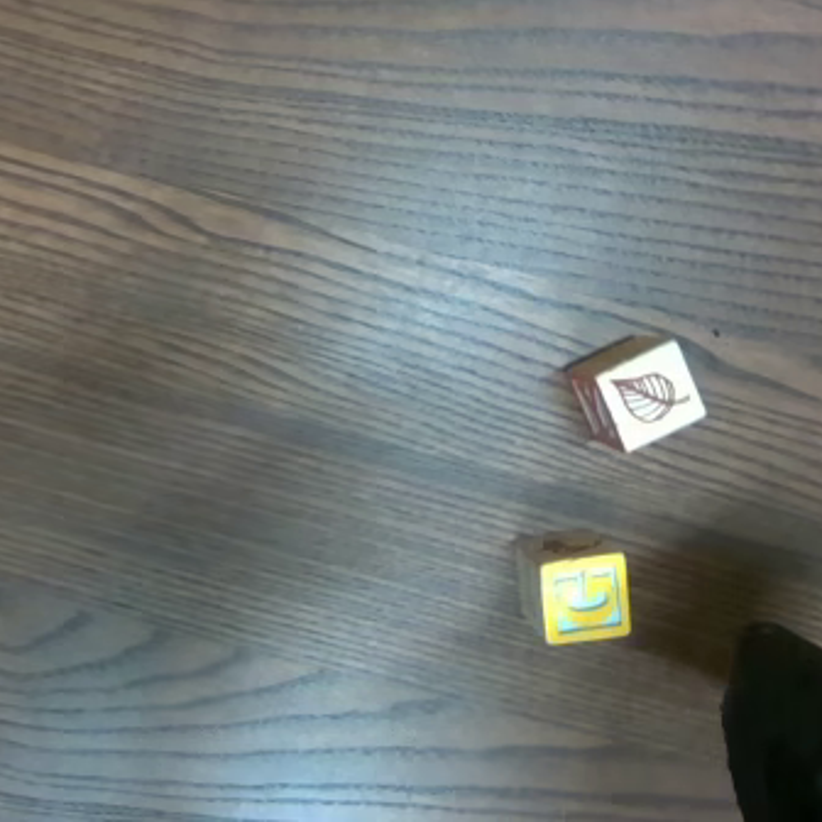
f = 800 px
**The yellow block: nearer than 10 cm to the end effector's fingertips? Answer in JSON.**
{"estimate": false}

